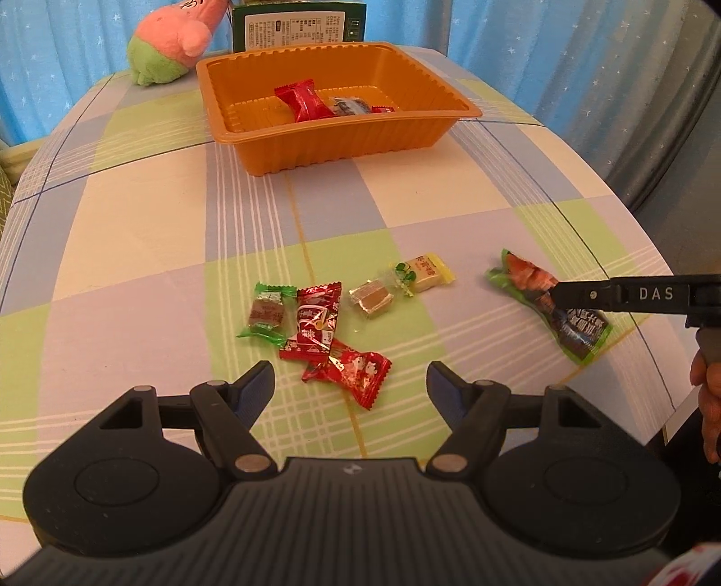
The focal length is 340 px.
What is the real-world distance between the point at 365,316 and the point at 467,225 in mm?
139

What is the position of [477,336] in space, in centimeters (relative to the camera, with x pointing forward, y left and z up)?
(22.5, -8.9, -3.6)

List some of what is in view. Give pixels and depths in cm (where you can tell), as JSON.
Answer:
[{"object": "pink plush", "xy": [173, 38], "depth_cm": 35.9}, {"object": "clear-wrapped cube", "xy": [371, 298]}, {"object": "orange tray", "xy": [342, 135], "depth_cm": 28.3}, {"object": "red candy", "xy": [303, 100], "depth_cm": 33.2}, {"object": "green-wrapped candy", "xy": [266, 313], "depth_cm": 20.2}, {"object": "green box", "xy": [297, 25], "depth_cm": 38.3}]

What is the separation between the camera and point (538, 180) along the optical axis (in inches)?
14.12

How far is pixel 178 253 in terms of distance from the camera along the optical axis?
23.7 cm

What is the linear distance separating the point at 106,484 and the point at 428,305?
0.219 meters

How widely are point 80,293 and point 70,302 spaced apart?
0.47 inches

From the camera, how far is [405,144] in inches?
13.26

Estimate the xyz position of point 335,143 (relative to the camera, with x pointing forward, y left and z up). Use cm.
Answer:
(29.2, 1.6, 13.1)

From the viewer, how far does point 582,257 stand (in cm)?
28.9

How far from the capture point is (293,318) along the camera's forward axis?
8.56 inches

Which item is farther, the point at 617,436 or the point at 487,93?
the point at 487,93

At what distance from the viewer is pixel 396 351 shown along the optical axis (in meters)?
0.213

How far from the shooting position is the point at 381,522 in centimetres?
4.5

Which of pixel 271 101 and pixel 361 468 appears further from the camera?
pixel 271 101

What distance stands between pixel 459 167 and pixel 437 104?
85 millimetres

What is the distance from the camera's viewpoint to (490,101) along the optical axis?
488 mm

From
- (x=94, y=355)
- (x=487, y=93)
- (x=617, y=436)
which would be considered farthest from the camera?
(x=487, y=93)
